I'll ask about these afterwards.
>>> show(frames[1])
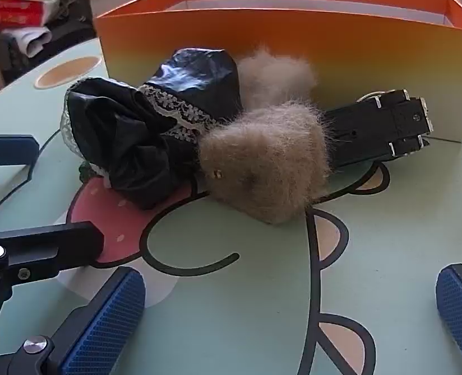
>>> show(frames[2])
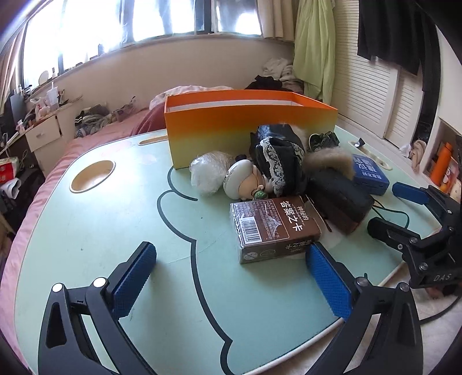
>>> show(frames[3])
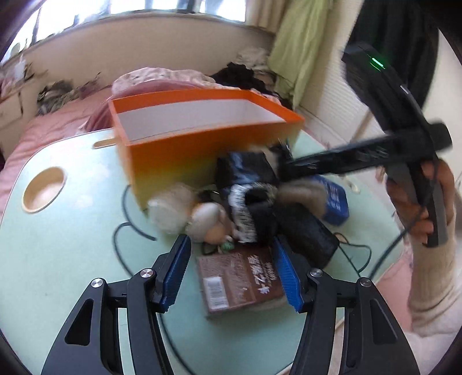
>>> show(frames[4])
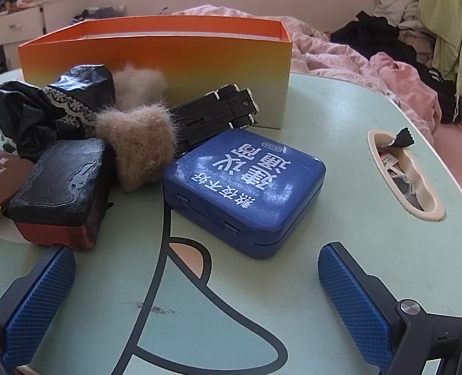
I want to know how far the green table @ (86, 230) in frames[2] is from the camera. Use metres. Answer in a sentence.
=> The green table @ (86, 230) in frames[2] sits 0.133 m from the camera.
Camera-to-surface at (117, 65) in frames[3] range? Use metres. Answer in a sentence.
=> The depth at the surface at (117, 65) in frames[3] is 0.805 m.
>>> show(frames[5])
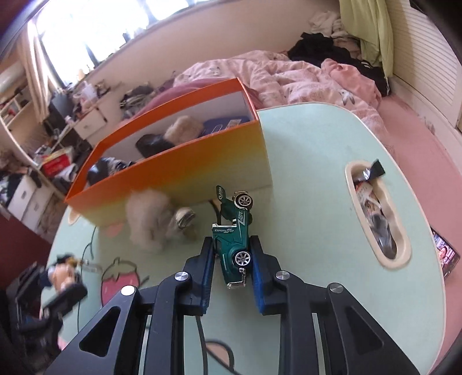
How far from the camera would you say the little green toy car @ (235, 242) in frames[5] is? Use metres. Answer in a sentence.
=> The little green toy car @ (235, 242) in frames[5] lies at roughly 0.107 m from the camera.
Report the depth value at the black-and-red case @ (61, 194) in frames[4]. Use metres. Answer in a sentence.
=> The camera's distance to the black-and-red case @ (61, 194) in frames[4] comes out to 0.111 m.
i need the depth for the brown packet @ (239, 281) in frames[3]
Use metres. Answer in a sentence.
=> The distance from the camera to the brown packet @ (239, 281) in frames[3] is 0.109 m.
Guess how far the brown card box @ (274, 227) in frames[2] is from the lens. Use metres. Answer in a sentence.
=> The estimated depth of the brown card box @ (274, 227) in frames[2] from the camera is 0.108 m.
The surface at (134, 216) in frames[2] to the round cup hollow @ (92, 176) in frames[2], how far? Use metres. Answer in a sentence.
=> In the real scene, the surface at (134, 216) in frames[2] and the round cup hollow @ (92, 176) in frames[2] are separated by 0.136 m, point to point.
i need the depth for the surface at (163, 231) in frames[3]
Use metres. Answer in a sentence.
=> The camera sees the surface at (163, 231) in frames[3] at a depth of 0.138 m.
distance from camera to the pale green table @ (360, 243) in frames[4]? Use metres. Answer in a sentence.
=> The z-distance from the camera to the pale green table @ (360, 243) in frames[4] is 0.139 m.
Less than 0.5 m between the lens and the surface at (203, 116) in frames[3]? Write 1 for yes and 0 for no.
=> 1
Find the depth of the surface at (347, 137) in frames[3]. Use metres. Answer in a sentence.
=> In camera coordinates, the surface at (347, 137) in frames[3] has a depth of 0.859 m.
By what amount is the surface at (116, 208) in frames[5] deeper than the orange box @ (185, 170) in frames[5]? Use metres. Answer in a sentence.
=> Relative to the orange box @ (185, 170) in frames[5], the surface at (116, 208) in frames[5] is further back by 0.035 m.
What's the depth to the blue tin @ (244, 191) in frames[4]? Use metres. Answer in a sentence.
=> The range from the camera to the blue tin @ (244, 191) in frames[4] is 0.130 m.
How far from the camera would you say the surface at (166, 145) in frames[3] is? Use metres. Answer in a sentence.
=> The surface at (166, 145) in frames[3] lies at roughly 0.134 m from the camera.
